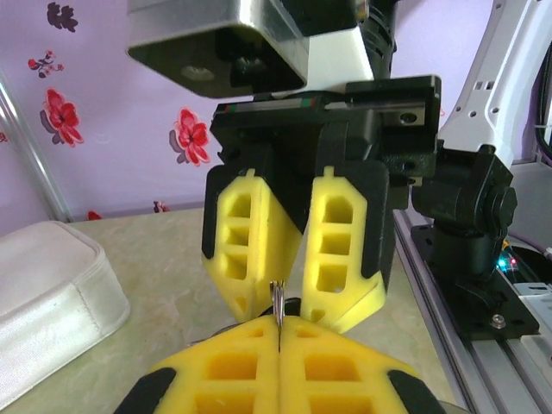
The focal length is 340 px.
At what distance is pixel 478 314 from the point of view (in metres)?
0.331

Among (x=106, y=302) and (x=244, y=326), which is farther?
(x=106, y=302)

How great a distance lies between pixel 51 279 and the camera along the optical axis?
37.2cm

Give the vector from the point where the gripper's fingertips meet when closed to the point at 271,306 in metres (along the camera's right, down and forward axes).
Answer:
(-0.003, 0.008, 0.033)

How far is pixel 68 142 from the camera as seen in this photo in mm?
728

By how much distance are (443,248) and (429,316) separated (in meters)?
0.074

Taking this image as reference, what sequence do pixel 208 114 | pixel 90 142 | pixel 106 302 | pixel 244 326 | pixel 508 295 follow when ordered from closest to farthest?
pixel 244 326 → pixel 508 295 → pixel 106 302 → pixel 208 114 → pixel 90 142

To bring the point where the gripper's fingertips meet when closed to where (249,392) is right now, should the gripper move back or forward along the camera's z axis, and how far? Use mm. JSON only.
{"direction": "back", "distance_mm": 37}

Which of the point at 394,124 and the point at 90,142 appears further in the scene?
the point at 90,142

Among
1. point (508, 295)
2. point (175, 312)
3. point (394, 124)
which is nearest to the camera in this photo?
point (394, 124)

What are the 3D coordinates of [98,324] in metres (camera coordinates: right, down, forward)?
(-0.207, 0.137, 0.391)

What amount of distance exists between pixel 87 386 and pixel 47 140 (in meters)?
0.591

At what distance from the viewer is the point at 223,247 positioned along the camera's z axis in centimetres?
13.2

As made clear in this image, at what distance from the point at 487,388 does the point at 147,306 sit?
1.259 ft

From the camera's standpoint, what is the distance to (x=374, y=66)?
0.520 feet

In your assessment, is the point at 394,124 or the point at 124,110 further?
the point at 124,110

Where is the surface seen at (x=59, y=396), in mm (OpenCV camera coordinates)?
(-220, 192, 340)

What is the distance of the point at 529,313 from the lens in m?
0.323

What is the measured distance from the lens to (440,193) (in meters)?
0.331

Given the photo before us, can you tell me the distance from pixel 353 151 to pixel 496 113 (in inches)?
10.61

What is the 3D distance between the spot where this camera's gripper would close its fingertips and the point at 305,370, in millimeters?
28

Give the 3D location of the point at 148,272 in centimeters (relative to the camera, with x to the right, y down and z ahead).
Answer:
(-19.5, 10.2, 51.7)

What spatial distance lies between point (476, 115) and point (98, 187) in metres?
0.749

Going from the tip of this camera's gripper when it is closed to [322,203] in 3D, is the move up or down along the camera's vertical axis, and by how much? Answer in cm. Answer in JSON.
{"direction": "up", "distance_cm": 3.1}

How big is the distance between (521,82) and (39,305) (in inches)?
20.45

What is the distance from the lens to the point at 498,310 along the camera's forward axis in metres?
0.331

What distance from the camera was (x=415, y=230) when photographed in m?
0.481
